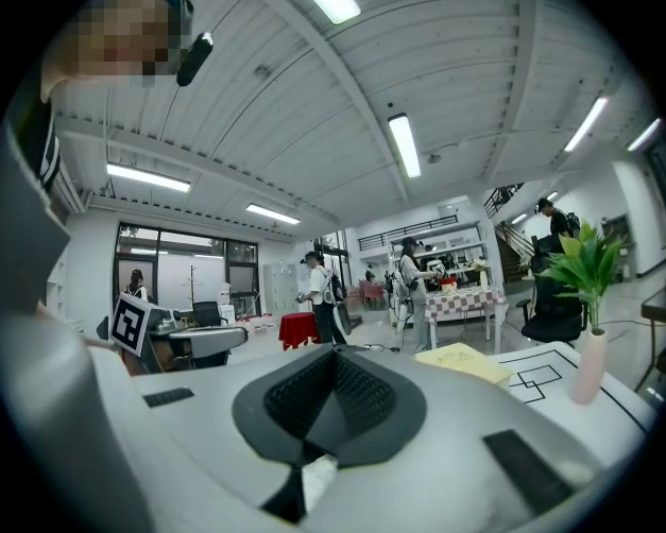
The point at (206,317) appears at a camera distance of 2.45 m.
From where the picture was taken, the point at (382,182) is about 2.76 m away.
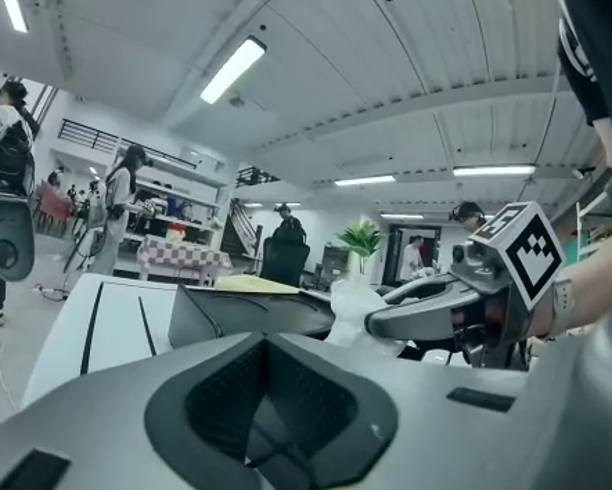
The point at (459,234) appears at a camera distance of 5.32 m.
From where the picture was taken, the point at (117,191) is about 1.24 m away.
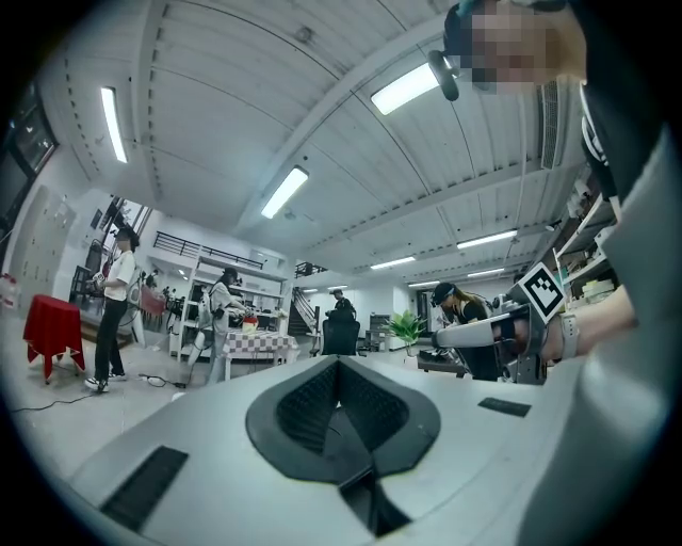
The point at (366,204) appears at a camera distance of 2.60 m.
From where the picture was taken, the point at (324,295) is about 5.05 m away.
